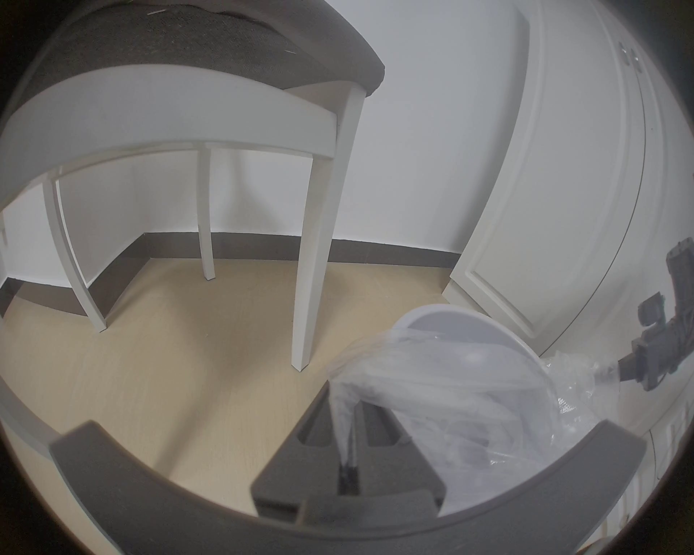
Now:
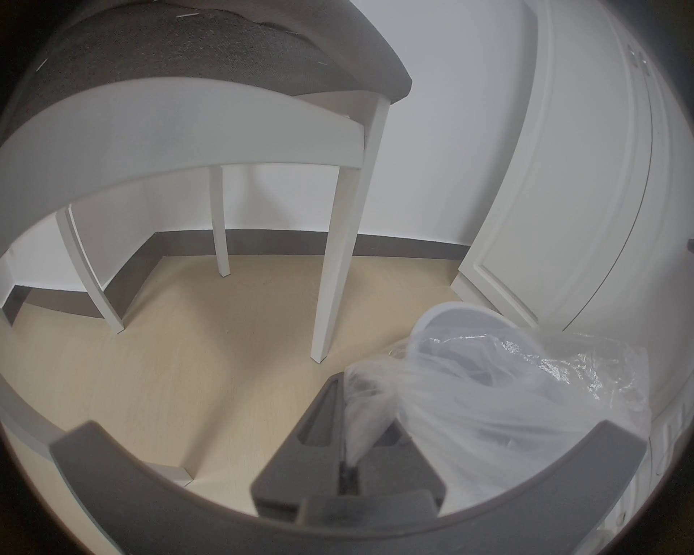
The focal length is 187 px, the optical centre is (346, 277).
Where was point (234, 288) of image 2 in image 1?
[218, 292]
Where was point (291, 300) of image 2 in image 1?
[275, 306]
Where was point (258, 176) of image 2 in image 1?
[247, 179]
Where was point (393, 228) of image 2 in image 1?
[383, 234]
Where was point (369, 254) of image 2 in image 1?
[359, 261]
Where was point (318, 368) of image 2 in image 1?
[299, 377]
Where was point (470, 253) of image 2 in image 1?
[462, 259]
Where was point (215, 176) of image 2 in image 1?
[202, 176]
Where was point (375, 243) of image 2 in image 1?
[365, 250]
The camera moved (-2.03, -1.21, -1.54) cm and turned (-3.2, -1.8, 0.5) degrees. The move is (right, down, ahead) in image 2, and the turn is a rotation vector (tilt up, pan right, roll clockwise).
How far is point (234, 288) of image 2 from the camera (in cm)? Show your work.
In image 1: (218, 292)
Lens distortion: too large to triangulate
Depth ≈ 46.0 cm
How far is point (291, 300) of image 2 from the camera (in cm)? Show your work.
In image 1: (275, 306)
Lens distortion: small
Without the rotation = (275, 306) rotated by (3.2, 1.8, -0.5) degrees = (282, 296)
Disparity in x = 282 - 291 = -9 px, too small to triangulate
Depth ≈ 47.7 cm
